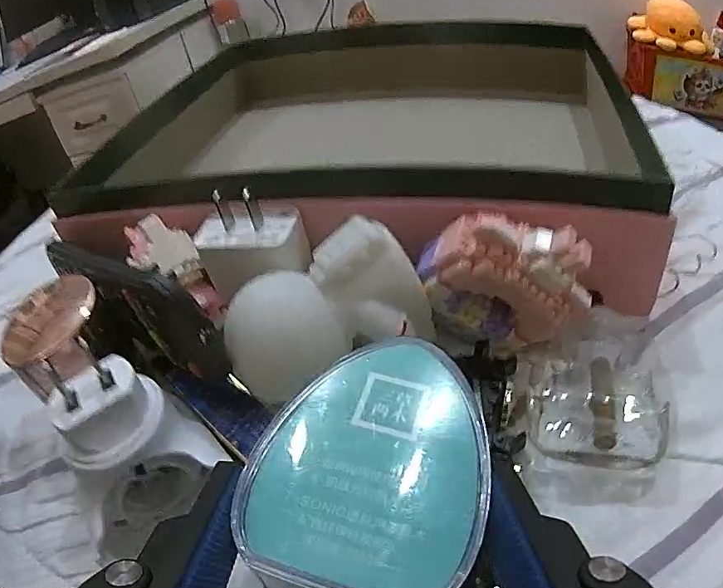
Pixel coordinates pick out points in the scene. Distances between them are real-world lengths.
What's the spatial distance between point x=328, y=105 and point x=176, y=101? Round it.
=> Just about 11 cm.
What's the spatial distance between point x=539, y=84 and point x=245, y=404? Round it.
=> Just about 31 cm.
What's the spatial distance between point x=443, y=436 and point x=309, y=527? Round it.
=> Just about 4 cm.
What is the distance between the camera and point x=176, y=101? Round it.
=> Maybe 32 cm.
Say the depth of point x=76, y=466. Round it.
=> Around 12 cm.
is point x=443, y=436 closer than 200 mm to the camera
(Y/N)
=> Y
